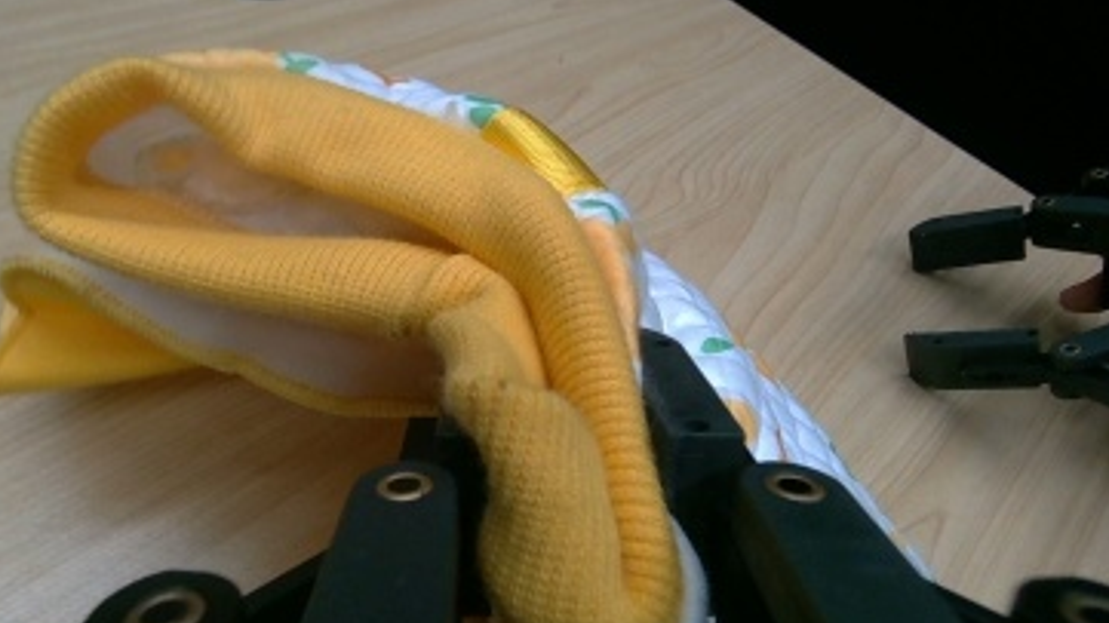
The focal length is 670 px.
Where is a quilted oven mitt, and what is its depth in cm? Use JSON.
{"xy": [324, 228], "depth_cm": 10.5}
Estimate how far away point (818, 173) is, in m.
0.325
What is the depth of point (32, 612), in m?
0.156
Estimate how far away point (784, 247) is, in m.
0.287
